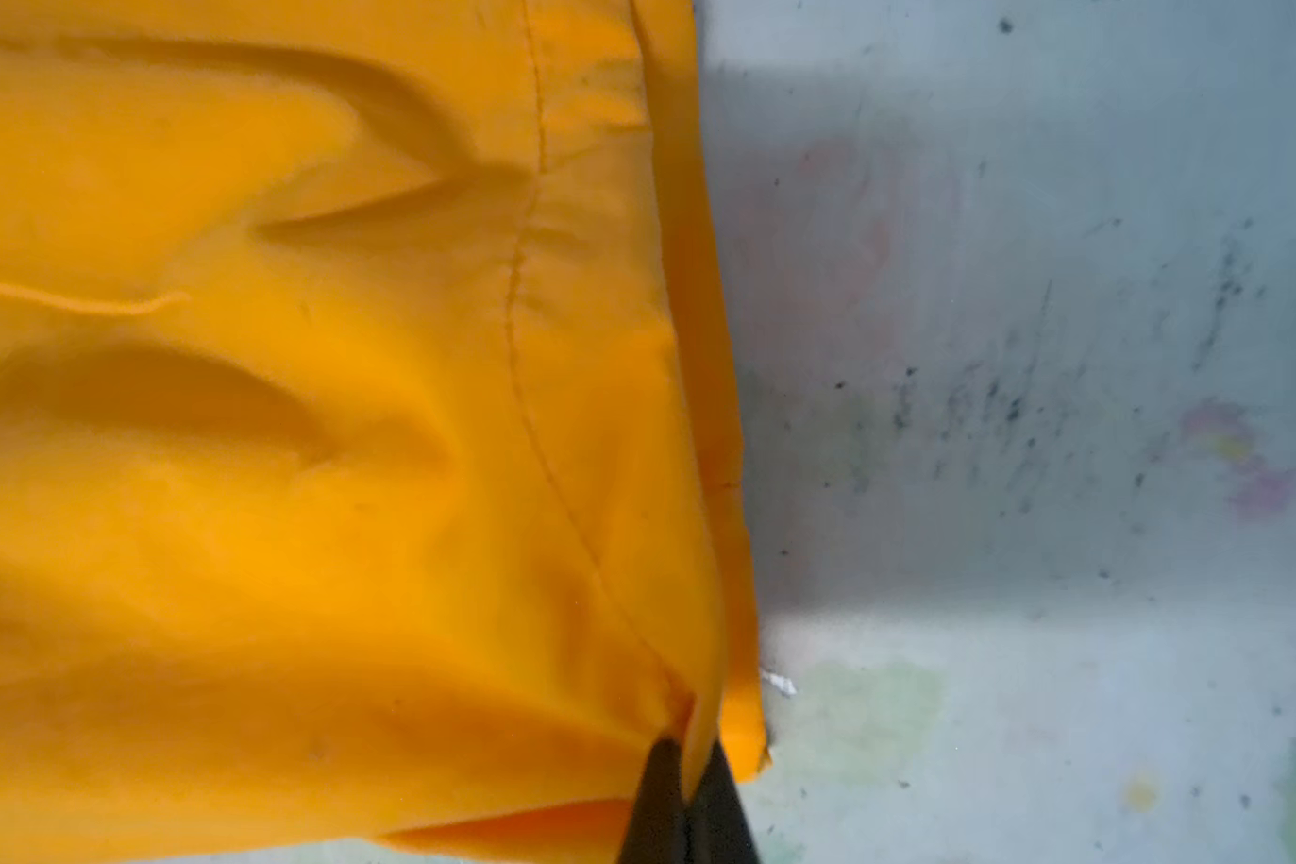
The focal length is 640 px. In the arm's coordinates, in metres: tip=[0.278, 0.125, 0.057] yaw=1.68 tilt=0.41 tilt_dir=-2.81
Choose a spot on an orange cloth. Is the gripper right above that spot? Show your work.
Orange cloth: at (198, 403)
Where the gripper would land: (689, 636)
Offset right in the image ≈ -0.094 m
Offset up in the image ≈ 0.050 m
Image right, in the arm's axes = (cos(yaw), sin(yaw)) = (cos(1.68), sin(1.68)) = (-0.109, 0.994)
Image up, in the arm's axes = (-sin(yaw), cos(yaw)) = (-0.994, -0.109)
Move = offset right × image right + offset up × image up = -0.094 × (-0.109, 0.994) + 0.050 × (-0.994, -0.109) = (-0.039, -0.099) m
Goal = tip + move = (0.278, 0.125) + (-0.039, -0.099) = (0.239, 0.026) m
Distance to move = √((-0.039)² + (-0.099)²) = 0.106 m
Lined up (within 0.02 m)? 0.106 ≥ 0.02, so no
